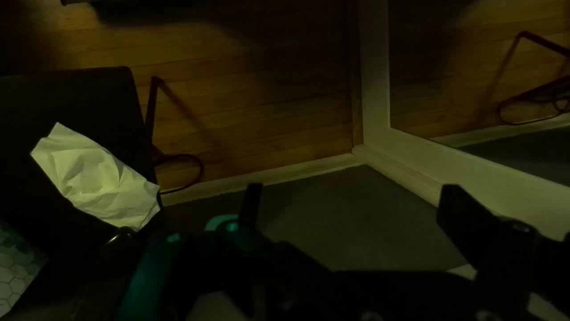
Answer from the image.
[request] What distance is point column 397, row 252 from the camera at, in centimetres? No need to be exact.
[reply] Approx. 73 centimetres.
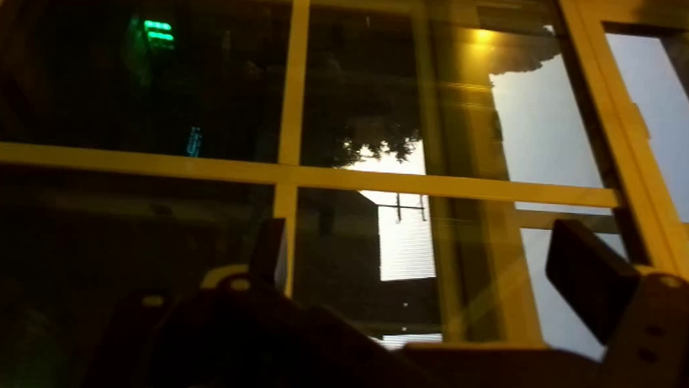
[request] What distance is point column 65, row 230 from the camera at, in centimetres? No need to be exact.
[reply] Approx. 33 centimetres.
